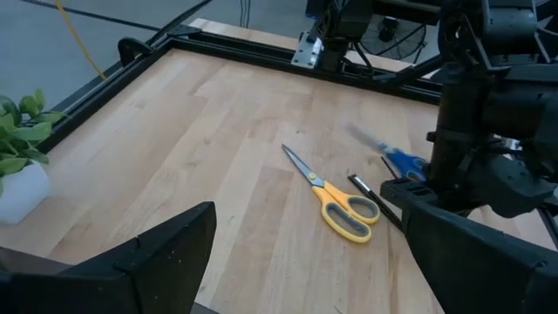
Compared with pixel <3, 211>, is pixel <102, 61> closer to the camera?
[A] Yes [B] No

B

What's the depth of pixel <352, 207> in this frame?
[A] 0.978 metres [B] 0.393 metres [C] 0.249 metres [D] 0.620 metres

B

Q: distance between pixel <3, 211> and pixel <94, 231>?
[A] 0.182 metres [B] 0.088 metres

B

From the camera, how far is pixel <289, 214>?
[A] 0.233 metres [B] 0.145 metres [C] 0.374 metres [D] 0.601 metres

C

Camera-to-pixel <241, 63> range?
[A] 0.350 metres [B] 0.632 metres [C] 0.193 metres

B

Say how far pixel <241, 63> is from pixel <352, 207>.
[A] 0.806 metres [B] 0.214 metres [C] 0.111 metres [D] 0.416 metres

D

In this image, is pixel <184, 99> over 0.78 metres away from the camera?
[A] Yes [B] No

B

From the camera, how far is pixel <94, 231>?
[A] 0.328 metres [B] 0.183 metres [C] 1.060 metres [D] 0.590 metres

A

